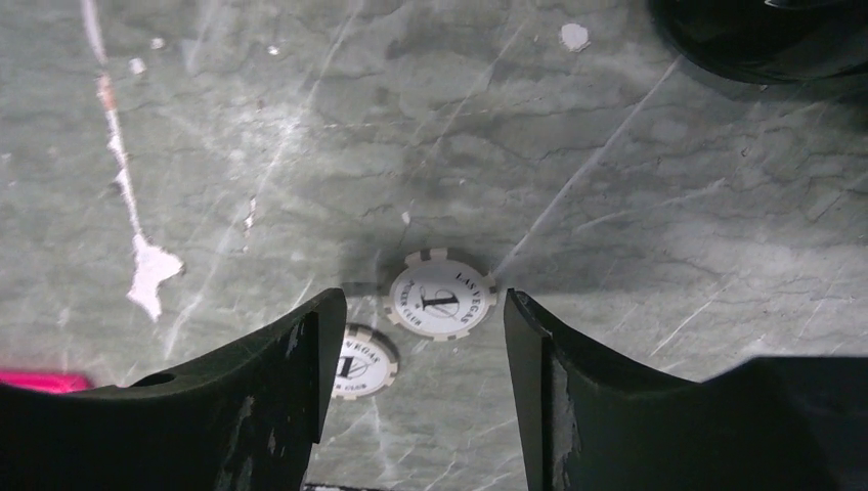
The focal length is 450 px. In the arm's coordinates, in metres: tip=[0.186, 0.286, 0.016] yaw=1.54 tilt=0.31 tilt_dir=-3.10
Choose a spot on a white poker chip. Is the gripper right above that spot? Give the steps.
White poker chip: at (441, 299)
Spot straight below the gripper: (426, 287)
Offset right in the picture ≈ 0.006 m
Offset up in the picture ≈ -0.006 m
Picture right, in the arm's axes = (cos(yaw), sin(yaw)) = (cos(1.54), sin(1.54)) = (0.031, 1.000)
Picture up, in the arm's axes = (-sin(yaw), cos(yaw)) = (-1.000, 0.031)
Move = offset right × picture right + offset up × picture up = 0.006 × (0.031, 1.000) + (-0.006) × (-1.000, 0.031) = (0.006, 0.006) m
Goal = tip + move = (0.186, 0.286) + (0.006, 0.006) = (0.192, 0.292) m
Distance to move = √(0.006² + 0.006²) = 0.008 m
Lined up (within 0.02 m)? 0.008 < 0.02, so yes
